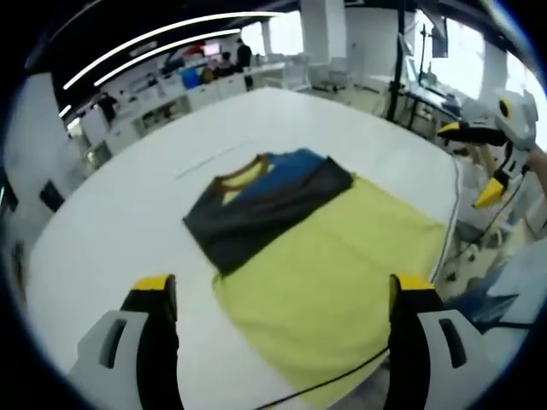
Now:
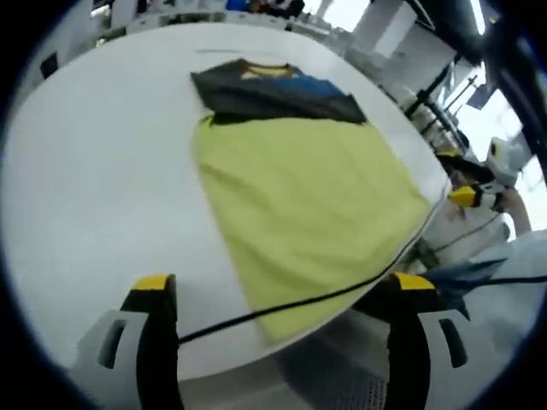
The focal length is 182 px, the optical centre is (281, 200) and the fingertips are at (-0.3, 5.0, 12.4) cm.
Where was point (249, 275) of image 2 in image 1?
[290, 377]
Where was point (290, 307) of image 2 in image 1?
[324, 385]
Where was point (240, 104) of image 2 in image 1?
[234, 247]
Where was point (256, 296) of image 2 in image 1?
[298, 385]
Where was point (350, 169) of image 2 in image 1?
[351, 257]
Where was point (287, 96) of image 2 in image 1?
[270, 210]
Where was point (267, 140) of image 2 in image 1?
[269, 275]
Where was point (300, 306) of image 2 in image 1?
[333, 382]
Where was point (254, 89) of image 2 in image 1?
[239, 220]
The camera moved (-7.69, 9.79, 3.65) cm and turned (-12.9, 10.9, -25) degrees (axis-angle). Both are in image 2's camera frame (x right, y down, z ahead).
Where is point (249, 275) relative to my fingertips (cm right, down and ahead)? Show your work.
Same point in image 1: (290, 377)
Lens distortion: too large to triangulate
Estimated depth ≈ 13.8 cm
Right of the camera ≈ -2.6 cm
Down from the camera ≈ 6.1 cm
From the fingertips = (right, down, depth) − fingertips = (-2.6, 6.1, 13.8) − (-0.3, 5.0, 12.4) = (-2.3, 1.1, 1.4) cm
If I closed now, would that point be between the fingertips? maybe
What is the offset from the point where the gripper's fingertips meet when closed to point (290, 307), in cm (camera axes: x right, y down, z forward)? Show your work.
Same point in image 1: (324, 385)
Lens distortion: too large to triangulate
Estimated depth ≈ 13.4 cm
Right of the camera ≈ 0.8 cm
Down from the camera ≈ 9.1 cm
From the fingertips = (right, down, depth) − fingertips = (0.8, 9.1, 13.4) − (-0.3, 5.0, 12.4) = (1.1, 4.1, 1.0) cm
If I closed now, would that point be between the fingertips? no
